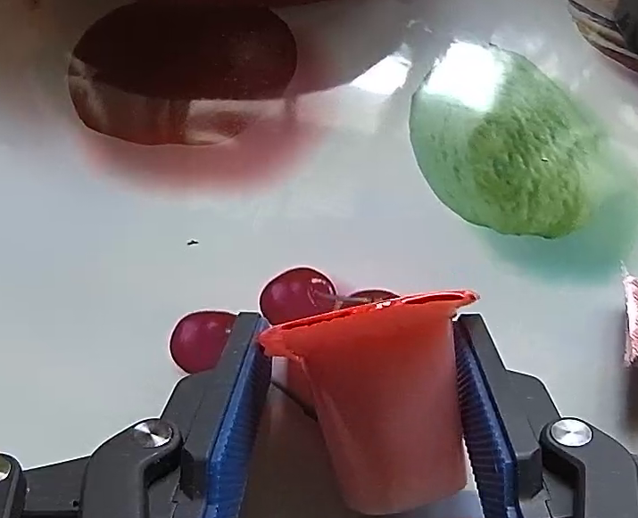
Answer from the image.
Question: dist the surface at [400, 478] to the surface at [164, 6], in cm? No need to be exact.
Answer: about 19 cm

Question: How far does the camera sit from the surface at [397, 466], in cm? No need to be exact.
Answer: about 10 cm

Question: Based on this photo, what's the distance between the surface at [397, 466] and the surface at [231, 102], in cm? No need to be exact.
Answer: about 12 cm

